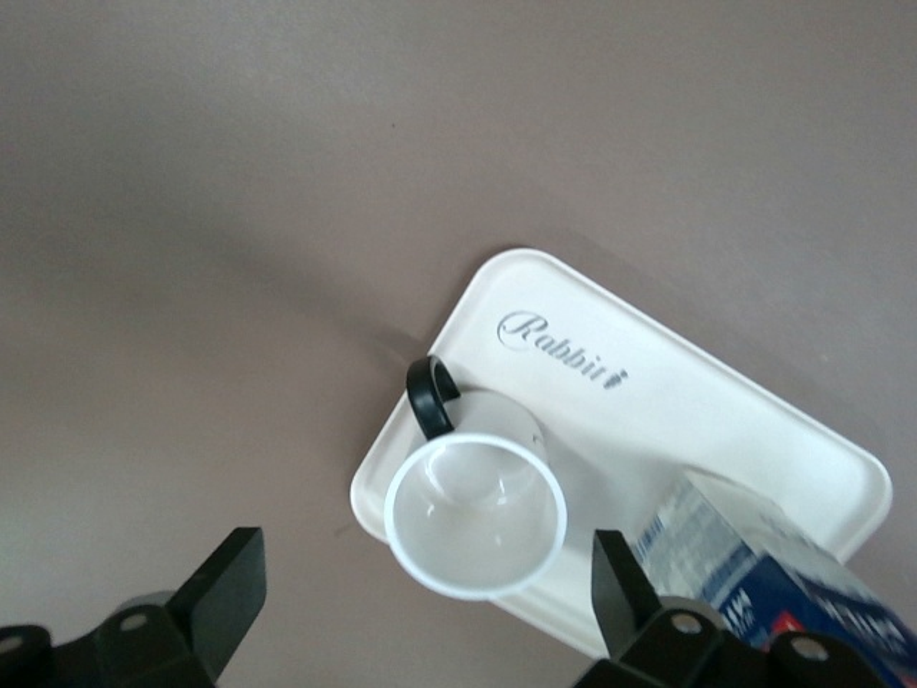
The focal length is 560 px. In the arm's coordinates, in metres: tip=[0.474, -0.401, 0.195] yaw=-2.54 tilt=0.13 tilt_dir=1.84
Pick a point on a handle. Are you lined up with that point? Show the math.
Handle: pixel (431, 386)
Where the gripper would land: (459, 383)
Gap right in the image ≈ -0.011 m
Gap up in the image ≈ 0.015 m
Image right, in the arm's axes = (cos(yaw), sin(yaw)) = (cos(-2.54), sin(-2.54)) = (-0.824, -0.566)
Image up, in the arm's axes = (-sin(yaw), cos(yaw)) = (0.566, -0.824)
Move = gap right · image right + gap up · image up = -0.011 · (-0.824, -0.566) + 0.015 · (0.566, -0.824) = (0.018, -0.006) m
Goal = tip + move = (0.474, -0.401) + (0.018, -0.006) = (0.492, -0.407) m
Length of the move = √(0.018² + (-0.006)²) = 0.019 m
Lined up (within 0.02 m)? 0.019 < 0.02, so yes
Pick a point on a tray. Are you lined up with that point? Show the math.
Tray: pixel (635, 404)
Where the gripper would land: (459, 383)
Gap right in the image ≈ 0.113 m
Gap up in the image ≈ -0.018 m
Image right, in the arm's axes = (cos(yaw), sin(yaw)) = (cos(-2.54), sin(-2.54)) = (-0.824, -0.566)
Image up, in the arm's axes = (-sin(yaw), cos(yaw)) = (0.566, -0.824)
Move = gap right · image right + gap up · image up = 0.113 · (-0.824, -0.566) + (-0.018) · (0.566, -0.824) = (-0.103, -0.049) m
Goal = tip + move = (0.474, -0.401) + (-0.103, -0.049) = (0.371, -0.450) m
Length of the move = √((-0.103)² + (-0.049)²) = 0.114 m
Lined up (within 0.02 m)? 0.114 ≥ 0.02, so no
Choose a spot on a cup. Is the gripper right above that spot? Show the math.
Cup: pixel (476, 508)
Where the gripper would land: (459, 383)
Gap right in the image ≈ 0.009 m
Gap up in the image ≈ -0.087 m
Image right, in the arm's axes = (cos(yaw), sin(yaw)) = (cos(-2.54), sin(-2.54)) = (-0.824, -0.566)
Image up, in the arm's axes = (-sin(yaw), cos(yaw)) = (0.566, -0.824)
Move = gap right · image right + gap up · image up = 0.009 · (-0.824, -0.566) + (-0.087) · (0.566, -0.824) = (-0.057, 0.067) m
Goal = tip + move = (0.474, -0.401) + (-0.057, 0.067) = (0.417, -0.334) m
Length of the move = √((-0.057)² + 0.067²) = 0.088 m
Lined up (within 0.02 m)? 0.088 ≥ 0.02, so no
